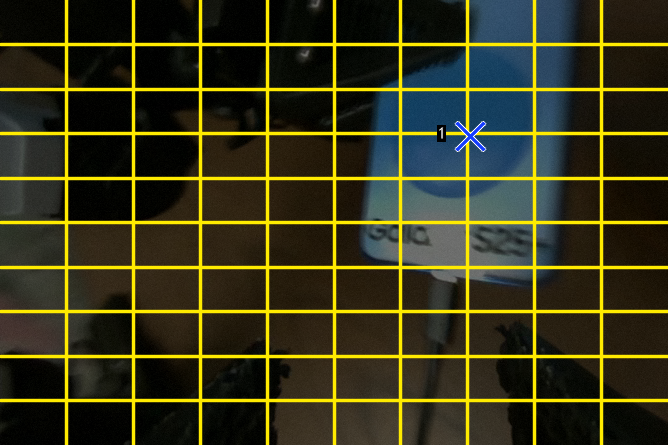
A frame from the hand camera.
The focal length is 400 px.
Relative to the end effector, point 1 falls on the right.
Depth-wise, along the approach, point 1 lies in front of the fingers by 0.06 m.
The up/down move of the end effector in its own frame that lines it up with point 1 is 0.04 m up.
